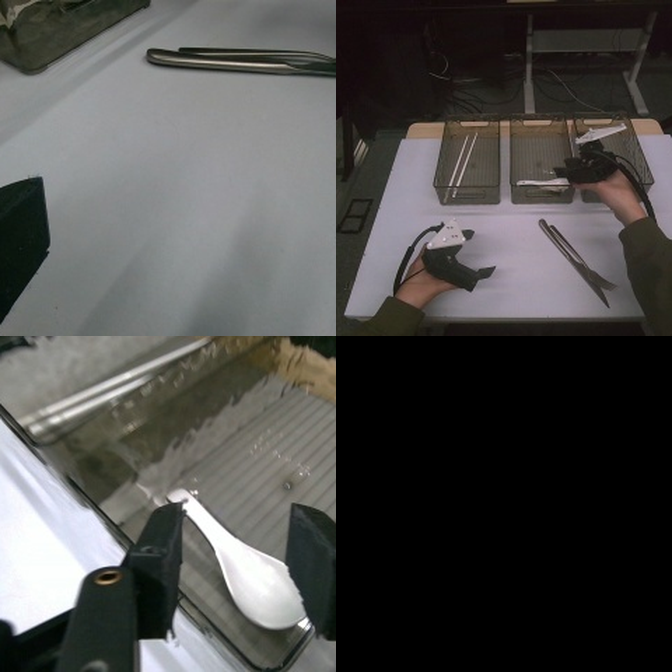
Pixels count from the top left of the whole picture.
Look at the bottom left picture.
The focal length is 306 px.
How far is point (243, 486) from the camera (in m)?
0.25
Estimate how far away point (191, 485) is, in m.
0.26
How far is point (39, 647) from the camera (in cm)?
6.0
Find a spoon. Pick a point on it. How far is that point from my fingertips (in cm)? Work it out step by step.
Where the fingertips would meet: at (229, 521), depth ≈ 11.2 cm
Spoon: at (245, 574), depth ≈ 19.2 cm
Forward = object depth - fingertip depth = 19.2 - 11.2 = 8.0 cm
Right of the fingertips ≈ 1.7 cm
Down from the fingertips ≈ 3.8 cm
Distance = √(forward² + right² + down²) = √(8.0² + 1.7² + 3.8²) = 9.0 cm
